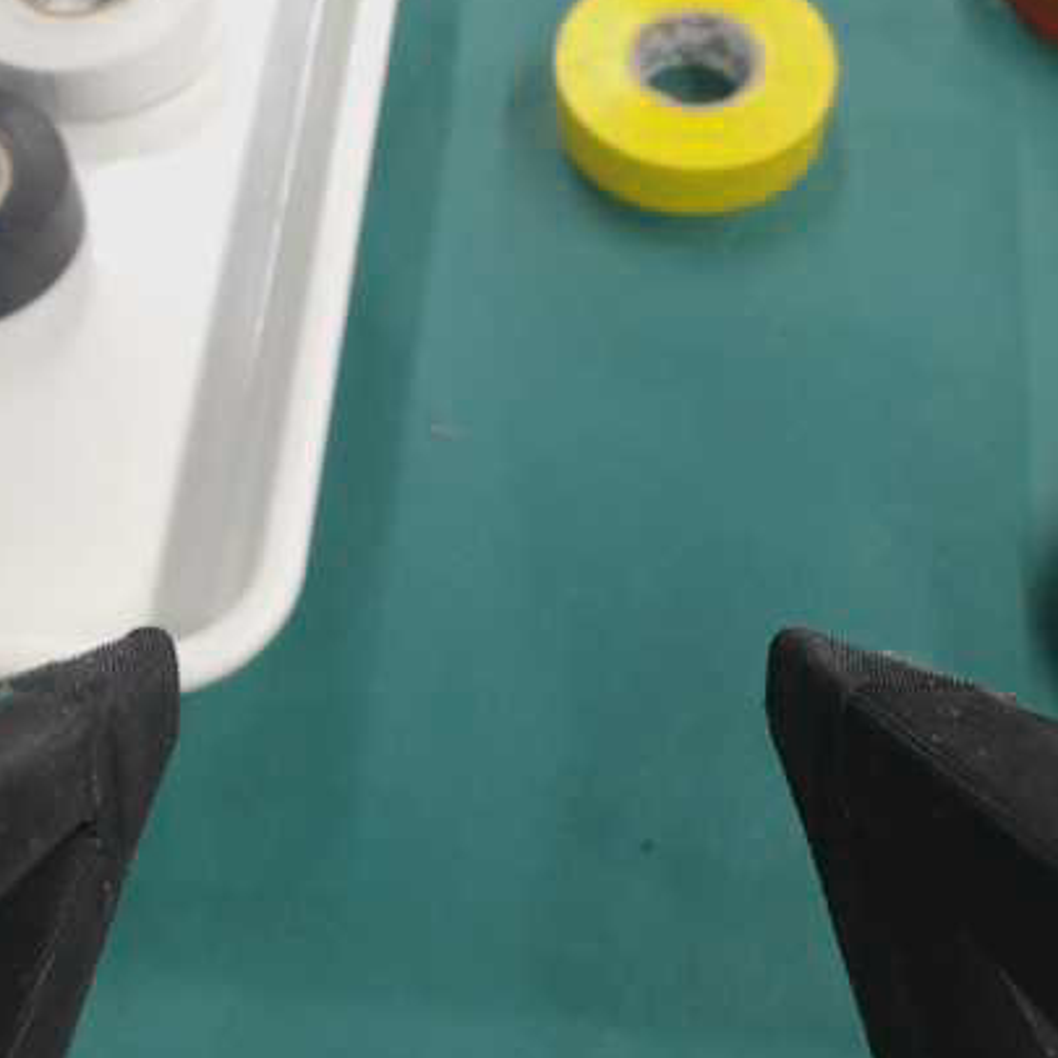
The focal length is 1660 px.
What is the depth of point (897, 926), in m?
0.136
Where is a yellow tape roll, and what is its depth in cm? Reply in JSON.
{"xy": [748, 40], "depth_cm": 44.8}
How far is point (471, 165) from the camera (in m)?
0.453
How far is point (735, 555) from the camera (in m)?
0.399
